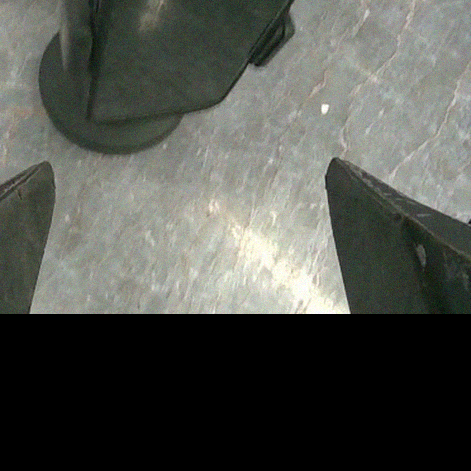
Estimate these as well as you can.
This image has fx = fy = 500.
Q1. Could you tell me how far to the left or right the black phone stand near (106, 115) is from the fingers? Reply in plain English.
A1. The left/right displacement of the black phone stand near (106, 115) relative to the tool tip is 4.3 cm left.

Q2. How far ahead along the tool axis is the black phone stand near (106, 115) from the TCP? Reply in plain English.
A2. In the pointing direction, the distance still to close between the jaws and the black phone stand near (106, 115) is 7.8 cm.

